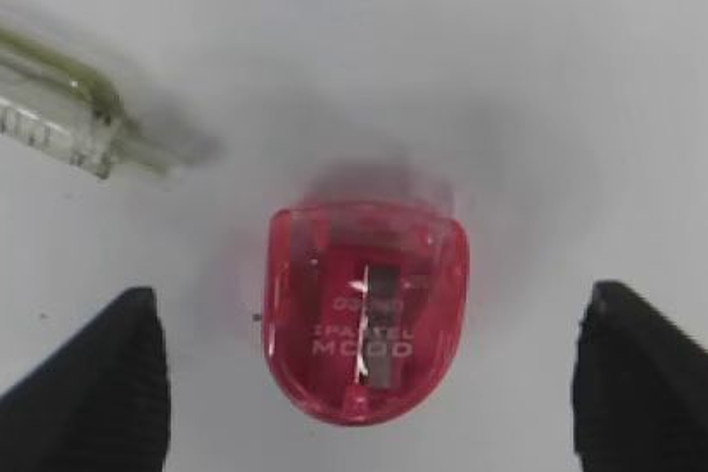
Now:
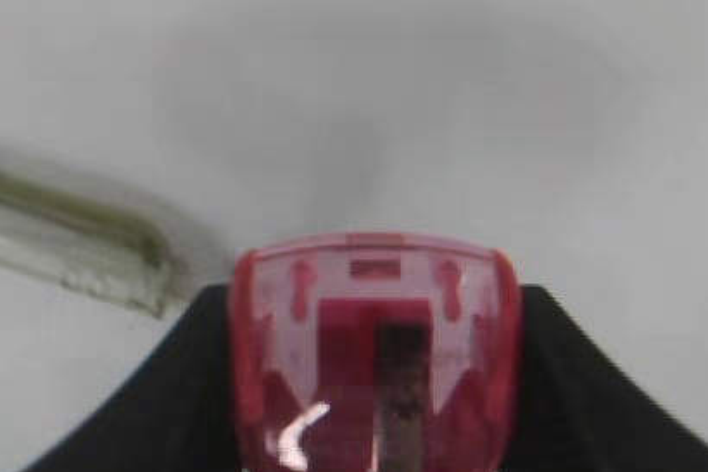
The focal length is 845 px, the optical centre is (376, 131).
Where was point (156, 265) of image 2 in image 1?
[106, 121]
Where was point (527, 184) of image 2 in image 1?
[507, 76]
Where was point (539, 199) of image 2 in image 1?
[518, 95]
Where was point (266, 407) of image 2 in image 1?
moved
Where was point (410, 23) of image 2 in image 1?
out of view
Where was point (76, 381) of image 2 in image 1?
[7, 256]
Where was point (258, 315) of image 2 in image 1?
moved
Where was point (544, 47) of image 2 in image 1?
out of view
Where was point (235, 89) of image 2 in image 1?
out of view
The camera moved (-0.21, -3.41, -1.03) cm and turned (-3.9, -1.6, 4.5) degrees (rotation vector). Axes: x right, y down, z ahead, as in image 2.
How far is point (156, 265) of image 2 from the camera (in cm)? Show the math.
In image 1: (106, 121)
Lens distortion: small
Without the rotation = (106, 121) rotated by (3.9, 1.6, -4.5) degrees = (129, 84)
Parallax in y = 84 - 265 = -181 px
Pixels from centre = 84 - 131 = -47 px
Depth = (focal length * move down - pixels from centre * move ahead) / parallax = (845 * (-3.41) - (-47) * (-1.03)) / (-181) = (-2881.45 - 48.41) / (-181) = -2929.86 / (-181) = 16.2 cm
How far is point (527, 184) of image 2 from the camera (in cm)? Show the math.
In image 1: (507, 76)
Lens distortion: small
Without the rotation = (507, 76) rotated by (3.9, 1.6, -4.5) degrees = (525, 6)
Parallax in y = 6 - 184 = -178 px
Pixels from centre = 6 - 131 = -125 px
Depth = (focal length * move down - pixels from centre * move ahead) / parallax = (845 * (-3.41) - (-125) * (-1.03)) / (-178) = (-2881.45 - 128.75) / (-178) = -3010.2 / (-178) = 16.9 cm
